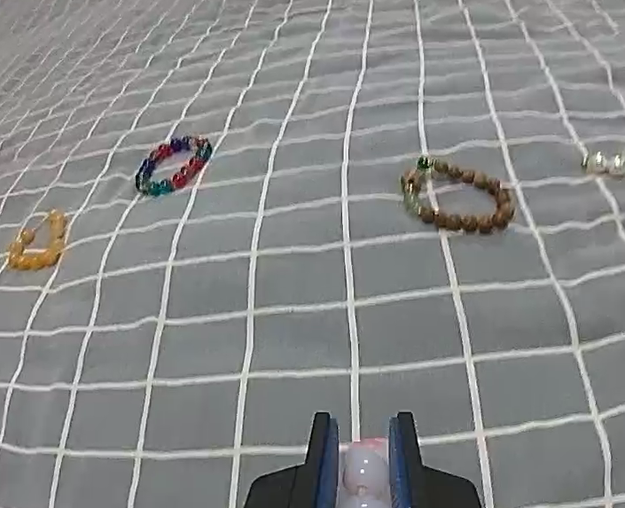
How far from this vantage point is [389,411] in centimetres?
21.6

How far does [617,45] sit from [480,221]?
11.09 inches

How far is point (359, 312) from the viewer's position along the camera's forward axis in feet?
0.833

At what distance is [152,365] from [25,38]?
0.883 m

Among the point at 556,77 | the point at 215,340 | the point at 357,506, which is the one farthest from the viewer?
the point at 556,77

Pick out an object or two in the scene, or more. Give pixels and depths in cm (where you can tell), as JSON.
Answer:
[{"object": "grey checked bedspread", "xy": [621, 341], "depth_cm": 21.2}, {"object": "brown bead bracelet", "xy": [457, 195]}]

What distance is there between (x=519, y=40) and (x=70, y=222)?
399mm

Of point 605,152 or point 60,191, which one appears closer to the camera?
point 605,152

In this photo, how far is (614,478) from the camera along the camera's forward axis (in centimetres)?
17.1

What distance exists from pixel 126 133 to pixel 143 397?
277mm

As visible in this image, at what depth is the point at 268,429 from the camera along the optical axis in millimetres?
221

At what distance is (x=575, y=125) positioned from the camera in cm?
32.1

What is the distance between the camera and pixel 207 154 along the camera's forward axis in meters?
0.382

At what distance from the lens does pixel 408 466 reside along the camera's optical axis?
93 millimetres

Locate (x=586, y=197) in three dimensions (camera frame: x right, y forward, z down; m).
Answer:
(0.149, 0.274, -0.034)

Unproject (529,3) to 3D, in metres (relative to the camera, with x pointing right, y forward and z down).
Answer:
(0.219, 0.499, -0.268)

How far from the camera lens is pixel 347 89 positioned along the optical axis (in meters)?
0.415
